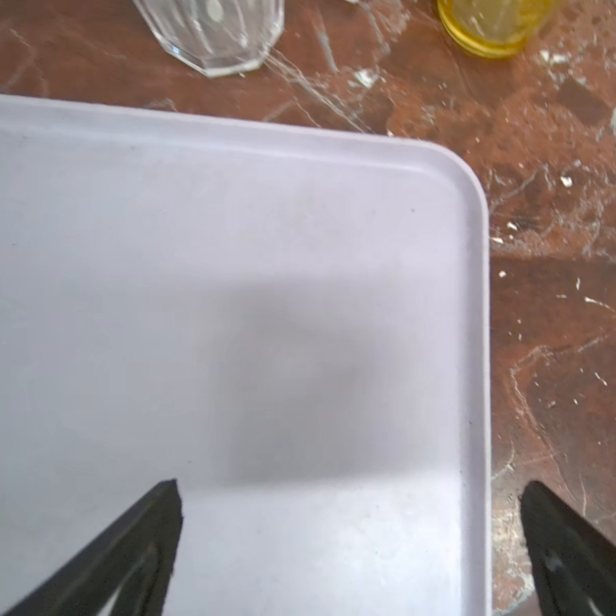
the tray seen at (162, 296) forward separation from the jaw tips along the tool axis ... 8.9 cm.
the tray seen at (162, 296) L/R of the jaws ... Left.
